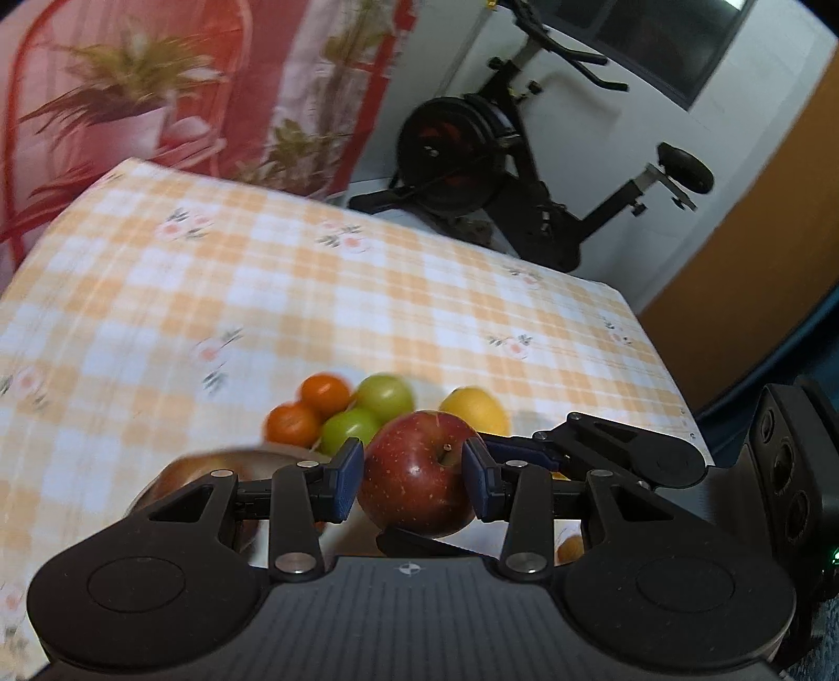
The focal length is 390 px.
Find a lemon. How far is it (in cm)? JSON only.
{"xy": [473, 405], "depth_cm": 29.5}
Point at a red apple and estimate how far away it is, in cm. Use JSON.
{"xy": [412, 485], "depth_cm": 13.8}
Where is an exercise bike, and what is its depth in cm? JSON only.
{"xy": [455, 145], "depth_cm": 126.7}
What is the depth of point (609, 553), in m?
0.056
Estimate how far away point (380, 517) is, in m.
0.145
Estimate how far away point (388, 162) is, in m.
1.565
